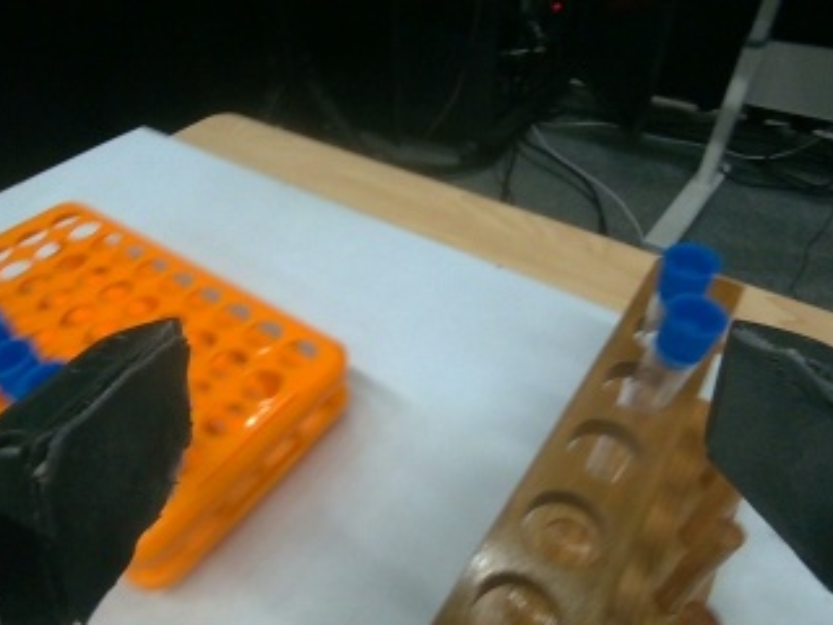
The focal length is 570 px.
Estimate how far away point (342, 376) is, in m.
0.260
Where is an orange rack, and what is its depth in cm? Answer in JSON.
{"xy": [74, 277], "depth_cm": 31.0}
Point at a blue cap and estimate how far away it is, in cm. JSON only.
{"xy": [696, 321], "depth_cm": 16.2}
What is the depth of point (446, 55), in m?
1.438
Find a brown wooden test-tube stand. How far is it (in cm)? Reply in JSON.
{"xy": [615, 535], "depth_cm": 15.5}
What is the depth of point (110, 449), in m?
0.066
